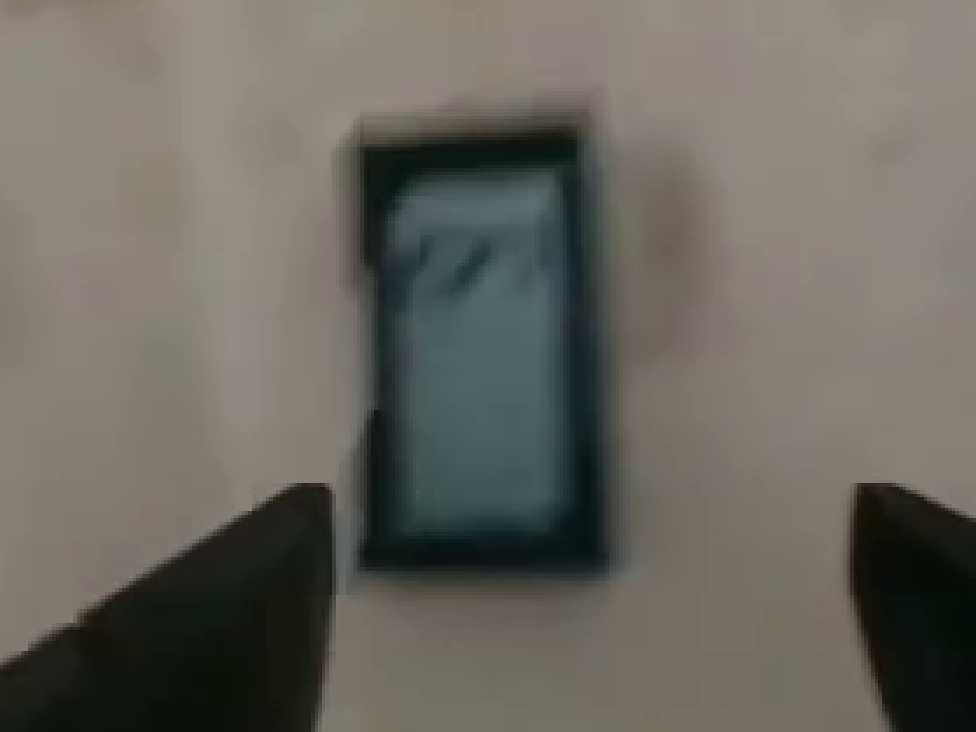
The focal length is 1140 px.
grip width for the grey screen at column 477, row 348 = 3.0 centimeters.
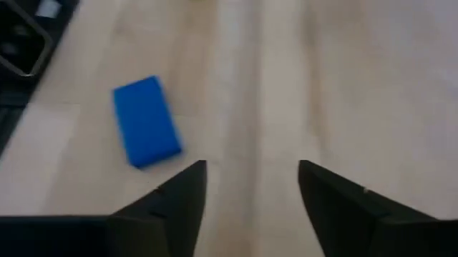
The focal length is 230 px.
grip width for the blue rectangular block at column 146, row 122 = 3.5 centimeters.
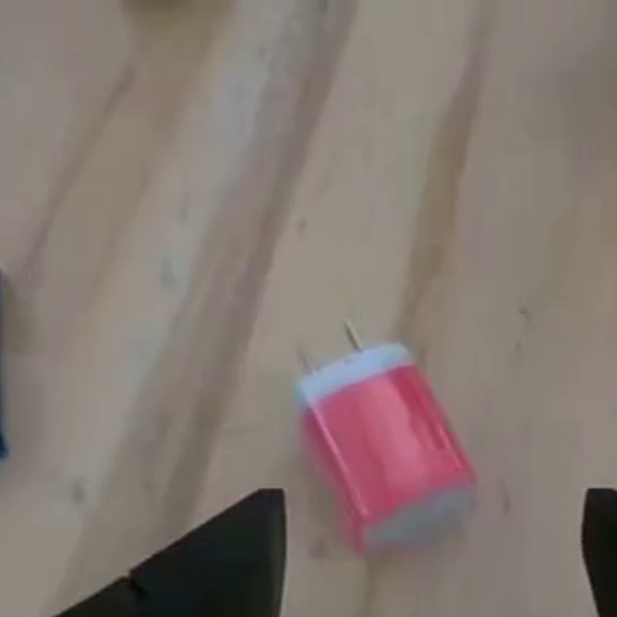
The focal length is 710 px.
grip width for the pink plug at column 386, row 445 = 2.7 centimeters.
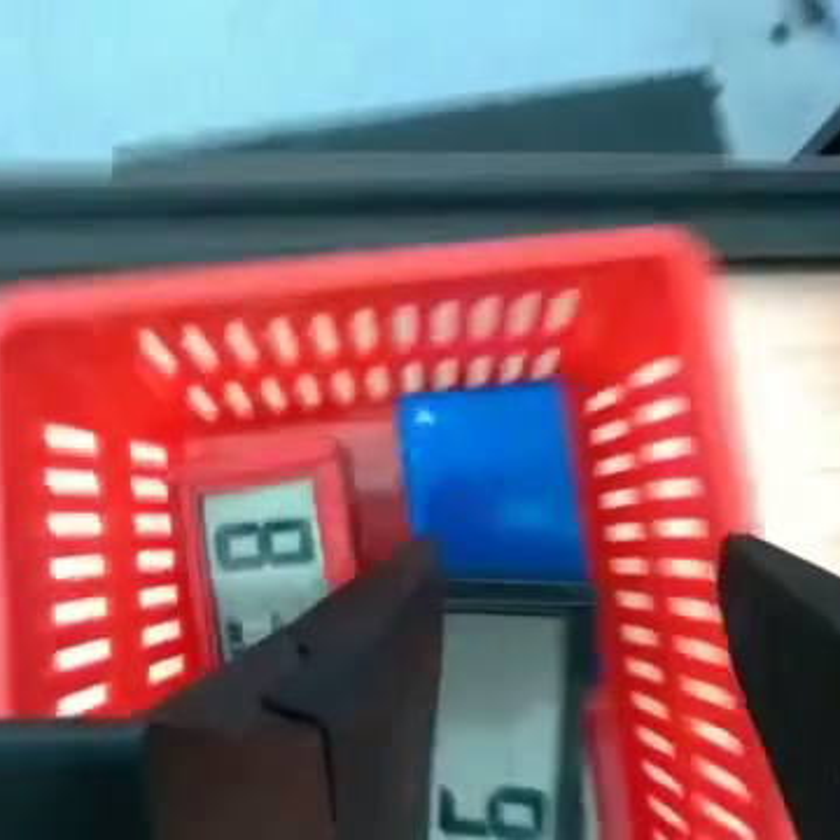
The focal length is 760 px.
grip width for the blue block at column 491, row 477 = 3.3 centimeters.
